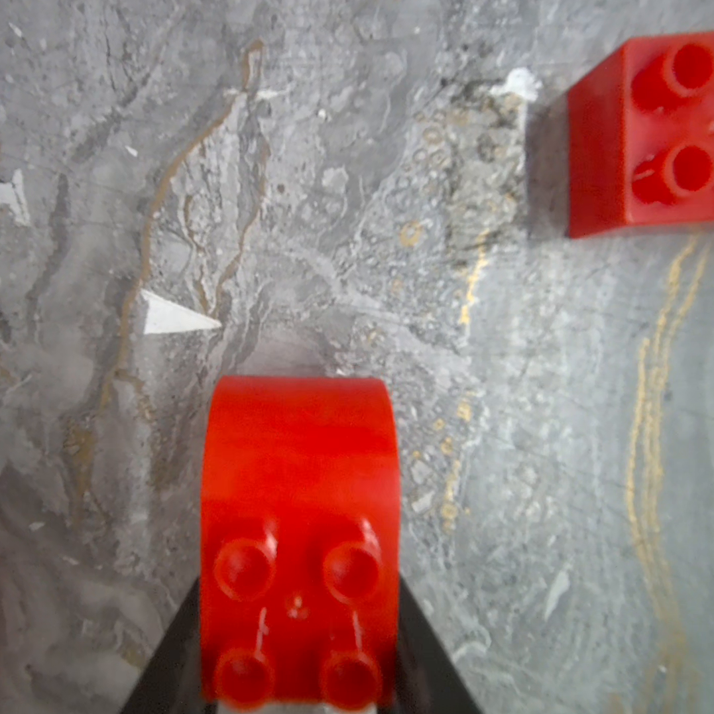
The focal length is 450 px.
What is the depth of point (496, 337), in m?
0.104
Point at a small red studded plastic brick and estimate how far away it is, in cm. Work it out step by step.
Location: (298, 480)
Edge pixels: (201, 542), (399, 545)
Size in the image = √((399 - 201)² + (545 - 542)²) = 198 px
Physical size ≈ 3.1 cm
Depth = focal length × physical size / size in the image = 450 × 3.1 / 198 = 7.0 cm
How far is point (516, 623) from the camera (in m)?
0.107
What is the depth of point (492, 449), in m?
0.105
